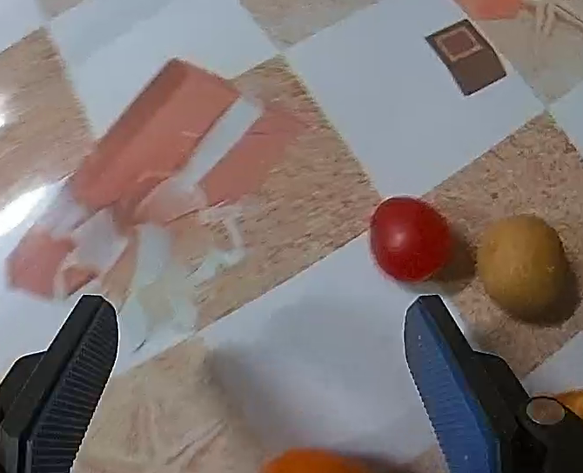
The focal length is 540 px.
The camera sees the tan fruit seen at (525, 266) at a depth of 0.131 metres.
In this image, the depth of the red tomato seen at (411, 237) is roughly 0.137 metres.
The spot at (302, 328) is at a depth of 0.151 metres.
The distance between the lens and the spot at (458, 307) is 0.151 metres.
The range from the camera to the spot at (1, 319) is 0.154 metres.
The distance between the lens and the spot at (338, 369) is 0.149 metres.
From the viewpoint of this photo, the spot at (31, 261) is 0.157 metres away.
